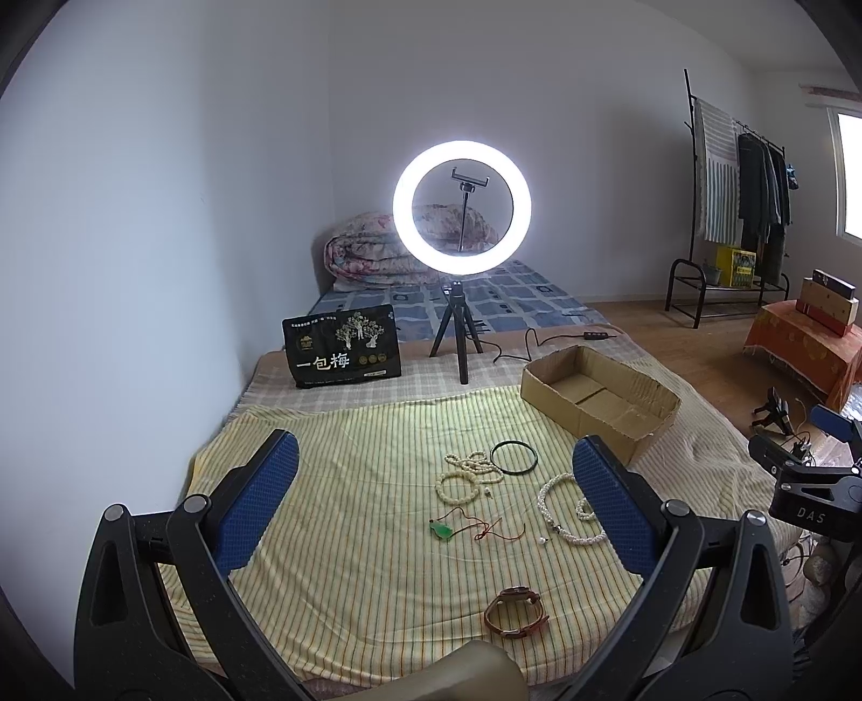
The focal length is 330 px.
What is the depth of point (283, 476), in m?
0.094
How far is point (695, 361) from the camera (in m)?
1.257
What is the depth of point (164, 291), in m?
0.398
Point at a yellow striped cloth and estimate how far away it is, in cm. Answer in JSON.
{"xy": [350, 565], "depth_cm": 30.7}
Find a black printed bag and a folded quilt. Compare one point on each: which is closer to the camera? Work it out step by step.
Black printed bag: pixel (343, 354), depth ~ 66.4 cm
Folded quilt: pixel (372, 250), depth ~ 132.1 cm
Depths: 66.4 < 132.1
Closer to the camera: black printed bag
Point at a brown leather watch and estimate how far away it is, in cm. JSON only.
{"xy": [514, 611], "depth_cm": 24.6}
